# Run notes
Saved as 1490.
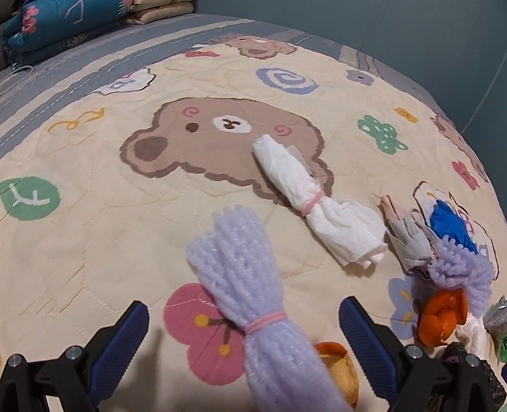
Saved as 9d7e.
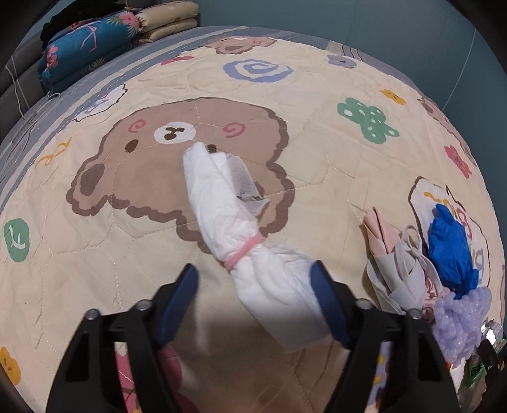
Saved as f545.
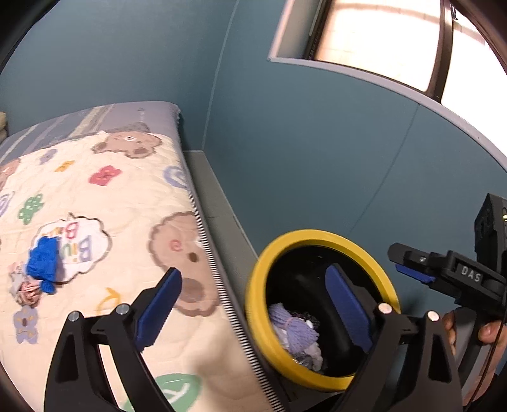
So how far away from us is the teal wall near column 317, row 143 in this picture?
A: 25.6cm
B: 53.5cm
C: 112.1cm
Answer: B
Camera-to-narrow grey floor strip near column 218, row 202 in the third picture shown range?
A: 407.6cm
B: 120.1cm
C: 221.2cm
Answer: B
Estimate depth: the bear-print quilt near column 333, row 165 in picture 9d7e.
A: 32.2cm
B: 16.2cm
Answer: B
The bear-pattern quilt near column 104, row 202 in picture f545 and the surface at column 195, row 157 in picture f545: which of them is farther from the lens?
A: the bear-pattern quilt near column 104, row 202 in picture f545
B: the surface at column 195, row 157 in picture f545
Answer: B
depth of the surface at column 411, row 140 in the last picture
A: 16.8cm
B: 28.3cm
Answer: B
